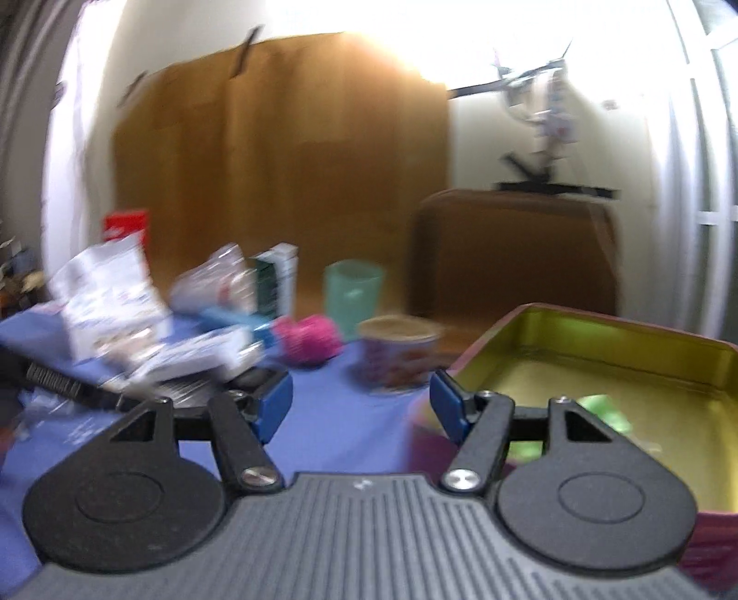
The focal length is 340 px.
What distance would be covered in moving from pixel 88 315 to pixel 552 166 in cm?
71.5

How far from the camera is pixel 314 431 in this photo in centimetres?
25.5

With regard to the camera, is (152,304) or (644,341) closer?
(644,341)

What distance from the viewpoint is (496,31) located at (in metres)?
0.447

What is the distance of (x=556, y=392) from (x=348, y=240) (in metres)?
0.406

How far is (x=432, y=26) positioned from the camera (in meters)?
0.468

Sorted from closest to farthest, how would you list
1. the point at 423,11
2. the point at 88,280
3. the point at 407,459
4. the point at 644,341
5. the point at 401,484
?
the point at 401,484 < the point at 407,459 < the point at 644,341 < the point at 88,280 < the point at 423,11

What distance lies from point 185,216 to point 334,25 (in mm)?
488

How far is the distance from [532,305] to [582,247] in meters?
0.197

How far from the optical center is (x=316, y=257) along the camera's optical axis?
1.971 ft

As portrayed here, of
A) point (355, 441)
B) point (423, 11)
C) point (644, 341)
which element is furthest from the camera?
point (423, 11)

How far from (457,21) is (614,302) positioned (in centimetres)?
57.1

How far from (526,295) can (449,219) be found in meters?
0.170

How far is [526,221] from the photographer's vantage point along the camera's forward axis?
19.09 inches

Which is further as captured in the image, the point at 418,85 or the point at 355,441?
the point at 418,85

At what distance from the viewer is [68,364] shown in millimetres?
301

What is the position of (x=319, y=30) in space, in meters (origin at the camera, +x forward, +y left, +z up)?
(0.508, 0.075, 0.506)

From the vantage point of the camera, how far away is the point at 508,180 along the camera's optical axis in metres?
0.506

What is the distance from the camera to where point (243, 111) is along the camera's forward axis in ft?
1.862

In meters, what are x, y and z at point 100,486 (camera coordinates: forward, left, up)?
(0.043, 0.048, -0.035)

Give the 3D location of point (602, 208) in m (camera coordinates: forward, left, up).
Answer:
(0.459, -0.409, 0.149)

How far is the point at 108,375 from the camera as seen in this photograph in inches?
11.87
